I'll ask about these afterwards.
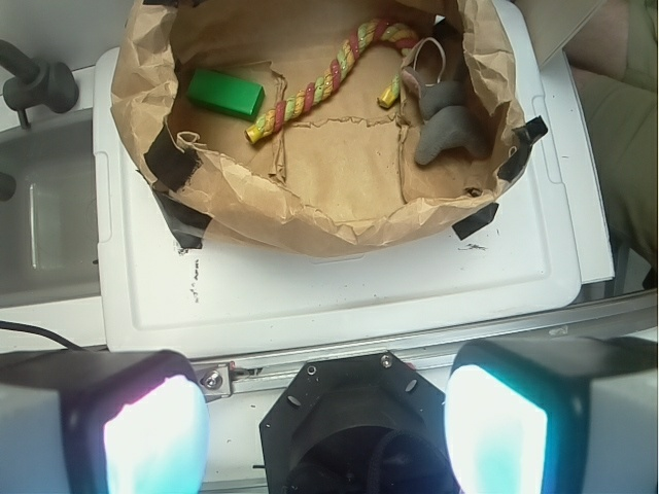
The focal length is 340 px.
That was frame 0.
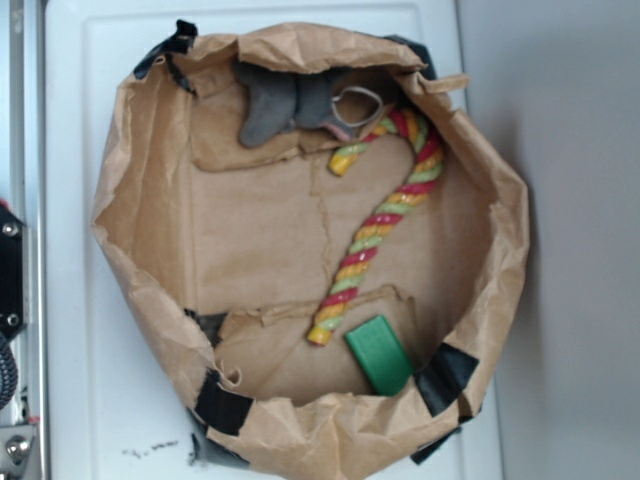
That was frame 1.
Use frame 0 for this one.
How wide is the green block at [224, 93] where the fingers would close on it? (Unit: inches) Maybe 1.3 inches.
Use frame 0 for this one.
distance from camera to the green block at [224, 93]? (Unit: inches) Depth: 11.2 inches.
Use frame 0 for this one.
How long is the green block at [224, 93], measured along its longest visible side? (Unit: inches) My estimate is 2.5 inches.
